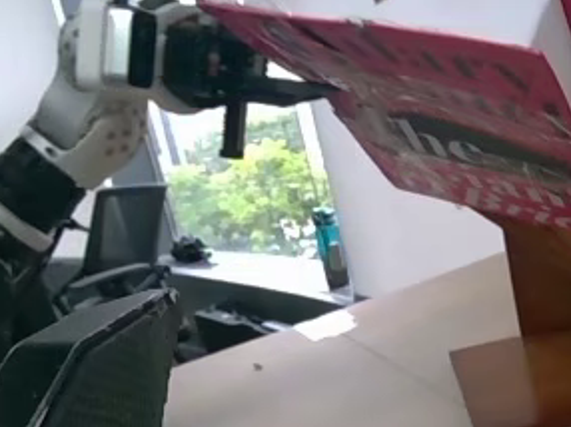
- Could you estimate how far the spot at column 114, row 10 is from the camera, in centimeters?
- Around 47.3 centimeters.
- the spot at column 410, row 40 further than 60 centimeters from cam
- no
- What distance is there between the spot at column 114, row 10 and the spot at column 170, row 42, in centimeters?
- That's roughly 3.6 centimeters.
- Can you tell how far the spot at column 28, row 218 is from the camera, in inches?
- Roughly 20.7 inches.
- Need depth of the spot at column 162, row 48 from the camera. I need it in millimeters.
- It's about 477 millimeters away.
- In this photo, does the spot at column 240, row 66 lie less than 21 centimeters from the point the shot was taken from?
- no
